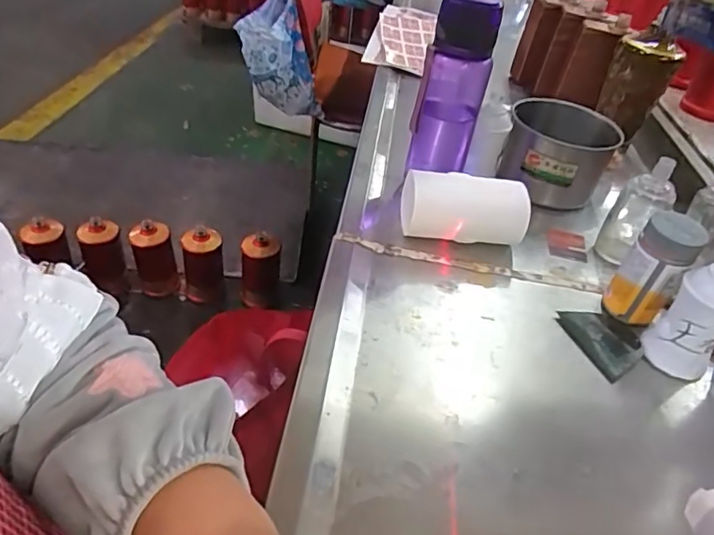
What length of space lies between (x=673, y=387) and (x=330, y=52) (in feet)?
4.493

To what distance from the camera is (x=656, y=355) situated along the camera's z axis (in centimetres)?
50.8

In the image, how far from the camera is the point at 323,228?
195.3 cm

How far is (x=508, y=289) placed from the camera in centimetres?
56.7

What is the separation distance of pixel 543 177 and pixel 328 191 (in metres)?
1.324

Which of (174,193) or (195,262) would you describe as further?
(174,193)

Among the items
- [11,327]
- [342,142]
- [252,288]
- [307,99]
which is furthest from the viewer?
[342,142]

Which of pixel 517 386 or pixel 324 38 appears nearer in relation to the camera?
pixel 517 386

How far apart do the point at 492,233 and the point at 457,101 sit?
169 millimetres

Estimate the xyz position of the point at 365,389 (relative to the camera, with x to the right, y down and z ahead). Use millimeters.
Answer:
(7, 97, 438)

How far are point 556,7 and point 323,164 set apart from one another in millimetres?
1197

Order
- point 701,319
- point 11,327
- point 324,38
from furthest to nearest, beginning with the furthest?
point 324,38 → point 701,319 → point 11,327

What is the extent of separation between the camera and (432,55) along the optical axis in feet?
1.898

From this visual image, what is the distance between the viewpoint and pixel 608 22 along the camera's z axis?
0.874 meters

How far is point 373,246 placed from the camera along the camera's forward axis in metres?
0.585

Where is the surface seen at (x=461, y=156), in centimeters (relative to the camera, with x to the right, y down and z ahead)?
(13.2, -13.9, 69.0)

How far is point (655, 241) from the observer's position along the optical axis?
1.664 feet

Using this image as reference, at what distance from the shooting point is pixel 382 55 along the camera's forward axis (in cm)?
101.5

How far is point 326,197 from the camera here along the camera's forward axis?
1.915m

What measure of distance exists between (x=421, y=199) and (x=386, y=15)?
65.8cm

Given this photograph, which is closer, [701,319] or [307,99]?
[701,319]

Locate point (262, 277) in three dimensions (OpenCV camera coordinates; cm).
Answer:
(-21.4, 2.3, 125.6)

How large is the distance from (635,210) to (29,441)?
2.412 feet
